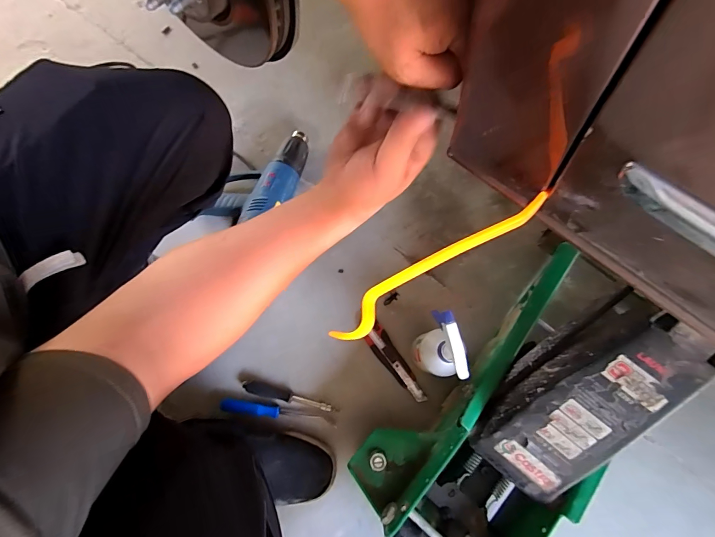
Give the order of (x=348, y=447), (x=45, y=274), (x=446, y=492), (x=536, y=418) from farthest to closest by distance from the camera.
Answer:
(x=348, y=447) → (x=446, y=492) → (x=536, y=418) → (x=45, y=274)

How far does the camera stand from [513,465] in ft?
1.650

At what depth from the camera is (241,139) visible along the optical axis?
0.821 meters

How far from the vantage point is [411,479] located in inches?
22.01

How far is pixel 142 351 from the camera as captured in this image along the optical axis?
295 millimetres

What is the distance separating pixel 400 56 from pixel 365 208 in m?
0.136

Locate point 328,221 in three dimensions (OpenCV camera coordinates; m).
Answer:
(-0.028, -0.045, 0.354)

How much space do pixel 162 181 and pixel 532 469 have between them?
2.008ft

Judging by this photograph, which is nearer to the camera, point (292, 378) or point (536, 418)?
point (536, 418)

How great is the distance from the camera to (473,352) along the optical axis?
2.239ft

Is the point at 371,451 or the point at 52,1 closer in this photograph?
the point at 371,451

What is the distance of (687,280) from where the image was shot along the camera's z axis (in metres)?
0.235

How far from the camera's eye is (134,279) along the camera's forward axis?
336mm

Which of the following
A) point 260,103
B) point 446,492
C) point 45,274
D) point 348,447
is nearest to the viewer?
point 45,274

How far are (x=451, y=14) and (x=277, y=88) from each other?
719mm

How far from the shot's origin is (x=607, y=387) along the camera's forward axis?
431mm

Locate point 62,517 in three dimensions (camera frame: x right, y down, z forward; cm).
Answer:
(-15.0, 12.6, 18.5)

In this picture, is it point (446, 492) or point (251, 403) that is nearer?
point (446, 492)

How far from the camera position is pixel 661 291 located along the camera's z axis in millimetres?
269

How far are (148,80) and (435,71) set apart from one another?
0.394m

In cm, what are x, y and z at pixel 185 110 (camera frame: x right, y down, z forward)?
(-21.7, -19.9, 46.0)

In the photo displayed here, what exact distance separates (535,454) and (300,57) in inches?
35.99

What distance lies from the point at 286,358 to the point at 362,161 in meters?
0.460
